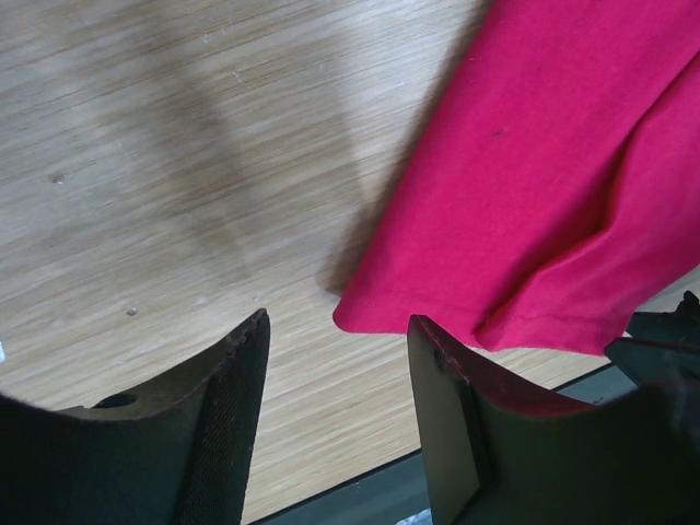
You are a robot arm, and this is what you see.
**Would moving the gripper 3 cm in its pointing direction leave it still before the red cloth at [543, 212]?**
yep

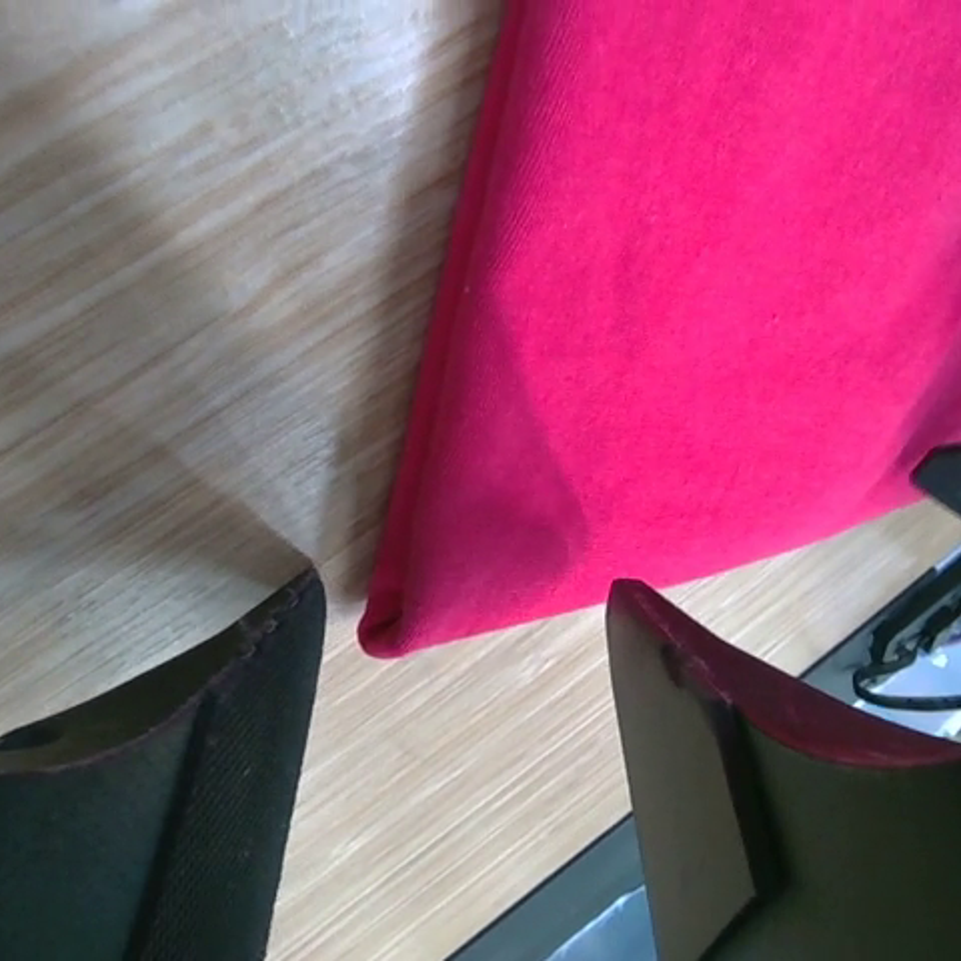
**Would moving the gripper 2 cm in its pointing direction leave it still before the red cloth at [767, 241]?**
yep

